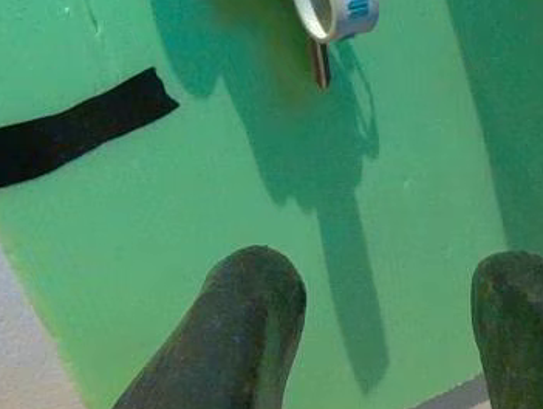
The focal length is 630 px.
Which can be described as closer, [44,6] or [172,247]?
[44,6]

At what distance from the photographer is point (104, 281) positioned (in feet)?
0.716

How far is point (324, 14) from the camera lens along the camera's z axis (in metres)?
0.154

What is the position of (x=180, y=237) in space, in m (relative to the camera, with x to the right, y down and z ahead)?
(-0.030, 0.012, 0.219)

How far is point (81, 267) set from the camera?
0.702 ft

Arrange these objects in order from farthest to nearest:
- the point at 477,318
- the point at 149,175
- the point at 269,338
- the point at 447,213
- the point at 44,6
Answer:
1. the point at 447,213
2. the point at 149,175
3. the point at 44,6
4. the point at 477,318
5. the point at 269,338

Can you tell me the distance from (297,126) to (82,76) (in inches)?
2.72

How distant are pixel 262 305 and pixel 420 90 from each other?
0.541ft

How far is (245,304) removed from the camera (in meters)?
0.079

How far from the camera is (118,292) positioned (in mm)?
221

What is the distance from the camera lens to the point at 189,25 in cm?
18.9

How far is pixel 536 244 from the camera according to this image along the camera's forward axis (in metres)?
0.281

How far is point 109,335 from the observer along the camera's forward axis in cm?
22.9

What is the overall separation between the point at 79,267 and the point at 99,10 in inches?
3.25

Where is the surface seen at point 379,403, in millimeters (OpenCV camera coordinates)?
(51, 93, 290)

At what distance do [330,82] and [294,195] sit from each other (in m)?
0.042

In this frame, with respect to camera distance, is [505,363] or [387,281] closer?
[505,363]

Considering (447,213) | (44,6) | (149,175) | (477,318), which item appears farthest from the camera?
(447,213)

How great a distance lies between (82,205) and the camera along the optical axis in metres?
0.205

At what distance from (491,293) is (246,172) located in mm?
135

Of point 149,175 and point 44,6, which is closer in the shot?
point 44,6

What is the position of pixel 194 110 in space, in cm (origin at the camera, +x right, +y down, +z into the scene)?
(-2.3, -2.9, 20.1)

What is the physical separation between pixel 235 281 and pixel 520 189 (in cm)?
21.1
